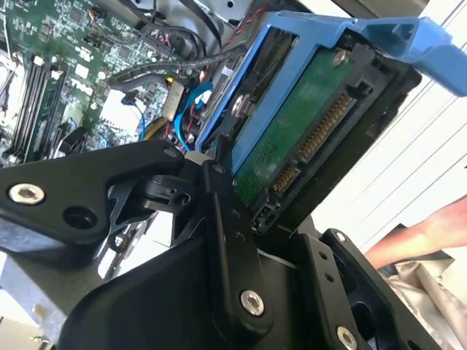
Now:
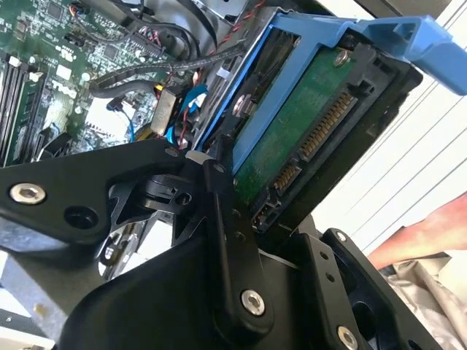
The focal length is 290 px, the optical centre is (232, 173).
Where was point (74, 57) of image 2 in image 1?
[91, 57]
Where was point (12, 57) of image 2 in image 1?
[36, 57]
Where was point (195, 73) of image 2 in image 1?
[202, 72]
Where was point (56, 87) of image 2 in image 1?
[74, 85]
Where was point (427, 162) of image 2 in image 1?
[423, 160]
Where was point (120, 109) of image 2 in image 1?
[133, 104]
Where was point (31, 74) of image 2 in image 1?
[52, 72]
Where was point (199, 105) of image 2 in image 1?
[205, 101]
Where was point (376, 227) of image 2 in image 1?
[374, 223]
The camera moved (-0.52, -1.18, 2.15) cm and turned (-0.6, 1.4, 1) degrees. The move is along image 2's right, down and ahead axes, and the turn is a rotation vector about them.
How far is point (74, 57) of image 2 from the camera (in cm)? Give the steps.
In image 1: (91, 57)
Lens distortion: small
With the camera's turn undone = (91, 57) rotated by (0.6, -1.4, -1) degrees = (79, 55)
Disparity in x = 79 - 74 = 5 px, too small to triangulate
Depth: about 30.1 cm
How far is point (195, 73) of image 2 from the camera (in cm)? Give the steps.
In image 1: (202, 72)
Lens distortion: small
With the camera's turn undone = (202, 72) rotated by (0.6, -1.4, -1) degrees = (193, 69)
Disparity in y = 69 - 73 = -4 px, too small to triangulate
Depth: about 27.2 cm
